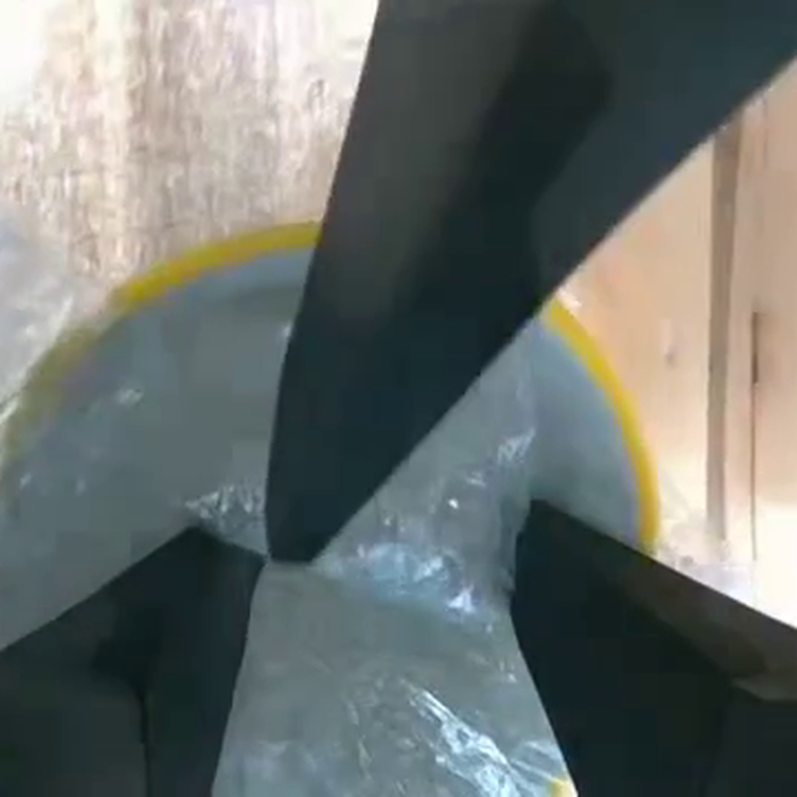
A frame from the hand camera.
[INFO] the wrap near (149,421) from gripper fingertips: 3.7cm
